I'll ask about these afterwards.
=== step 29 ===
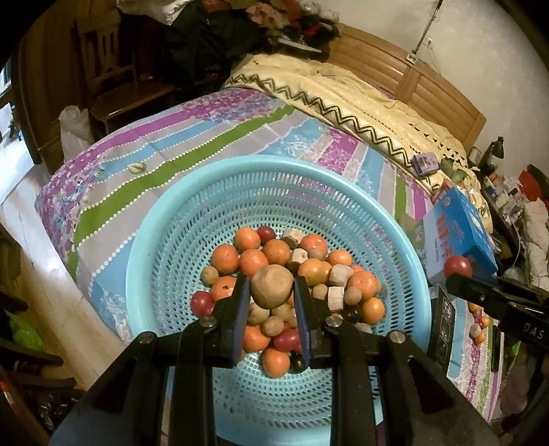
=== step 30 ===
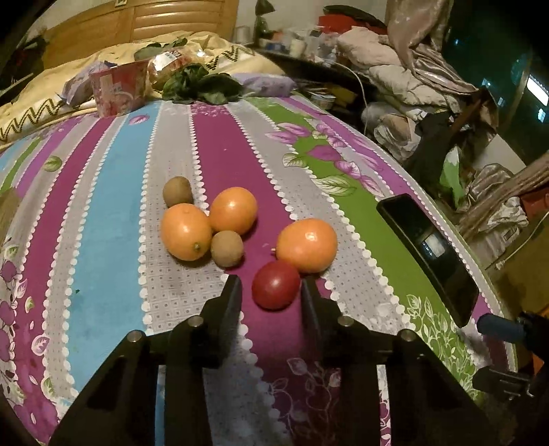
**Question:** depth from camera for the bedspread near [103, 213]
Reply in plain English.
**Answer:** In camera coordinates, the bedspread near [103, 213] has a depth of 13.6 centimeters.

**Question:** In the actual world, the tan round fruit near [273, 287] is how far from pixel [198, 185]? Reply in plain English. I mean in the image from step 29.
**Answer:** The segment joining the tan round fruit near [273, 287] and pixel [198, 185] has a length of 16.9 centimeters.

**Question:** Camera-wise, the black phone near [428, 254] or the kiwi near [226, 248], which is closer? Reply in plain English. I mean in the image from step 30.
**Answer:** From the camera's viewpoint, the closer of the black phone near [428, 254] and the kiwi near [226, 248] is the kiwi.

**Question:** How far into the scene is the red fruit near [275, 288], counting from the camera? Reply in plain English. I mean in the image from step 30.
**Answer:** The red fruit near [275, 288] is at a depth of 11.2 centimeters.

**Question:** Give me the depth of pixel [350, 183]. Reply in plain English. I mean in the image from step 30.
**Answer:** The depth of pixel [350, 183] is 21.5 centimeters.

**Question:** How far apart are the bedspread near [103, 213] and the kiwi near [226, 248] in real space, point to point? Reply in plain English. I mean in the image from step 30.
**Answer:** The bedspread near [103, 213] and the kiwi near [226, 248] are 12.0 centimeters apart.

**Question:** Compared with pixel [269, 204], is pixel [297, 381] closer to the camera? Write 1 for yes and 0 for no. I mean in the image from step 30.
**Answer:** 1

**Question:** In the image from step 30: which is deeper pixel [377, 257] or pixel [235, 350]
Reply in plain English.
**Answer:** Comparing how far pixel [377, 257] and pixel [235, 350] are from the camera, the farther is pixel [377, 257].

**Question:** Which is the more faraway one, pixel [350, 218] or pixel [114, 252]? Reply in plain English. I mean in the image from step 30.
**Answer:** Between pixel [350, 218] and pixel [114, 252], the greater distance from the camera belongs to pixel [350, 218].

